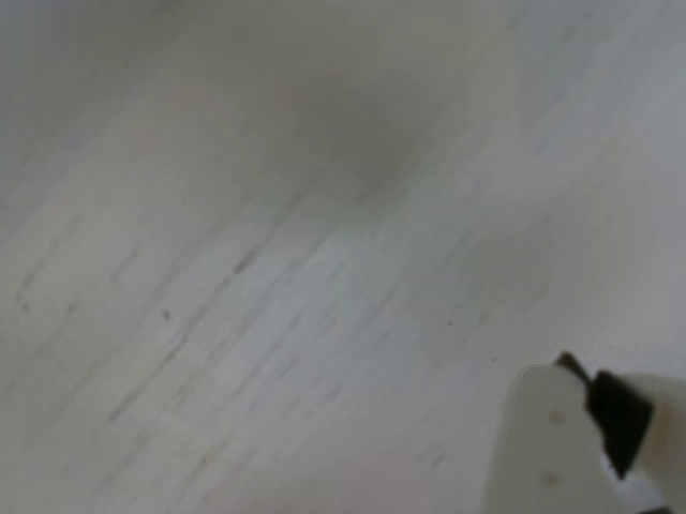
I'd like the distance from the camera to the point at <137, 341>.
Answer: Roughly 20 cm.
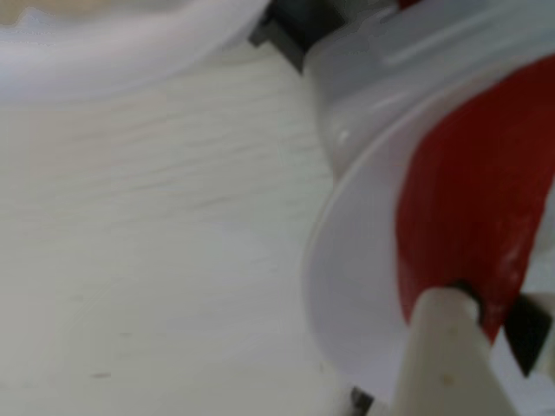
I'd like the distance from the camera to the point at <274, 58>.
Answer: Roughly 19 cm.
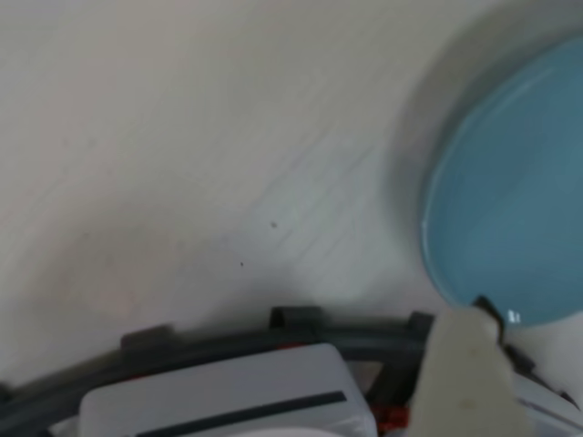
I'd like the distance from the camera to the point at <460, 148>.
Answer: Roughly 26 cm.
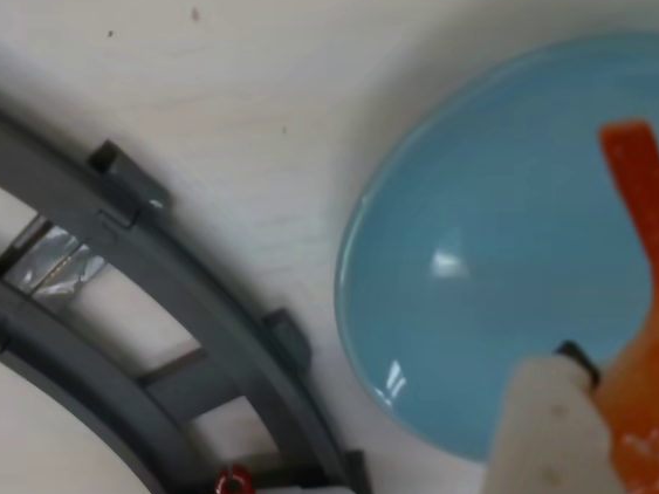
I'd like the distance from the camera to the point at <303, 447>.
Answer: Roughly 23 cm.
